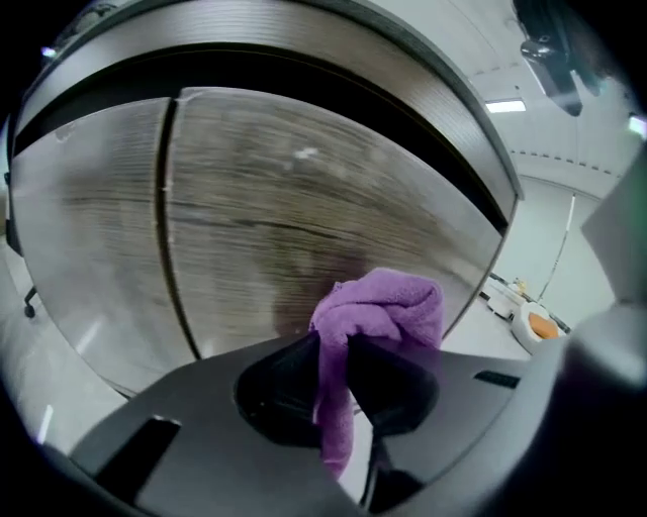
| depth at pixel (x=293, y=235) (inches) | 3.2 |
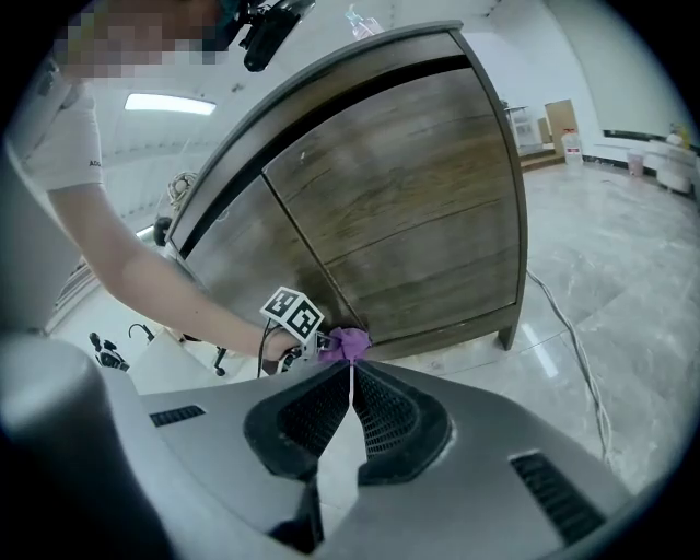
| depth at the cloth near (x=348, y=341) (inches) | 14.3 |
